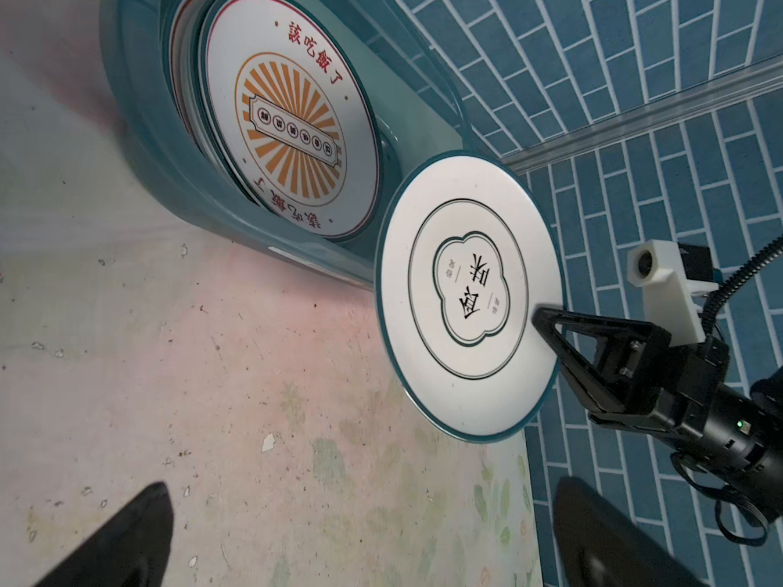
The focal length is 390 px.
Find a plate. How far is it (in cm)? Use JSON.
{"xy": [467, 261], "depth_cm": 27.1}
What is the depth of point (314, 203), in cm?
29.8
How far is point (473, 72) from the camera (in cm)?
57.1
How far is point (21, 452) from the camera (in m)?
0.17
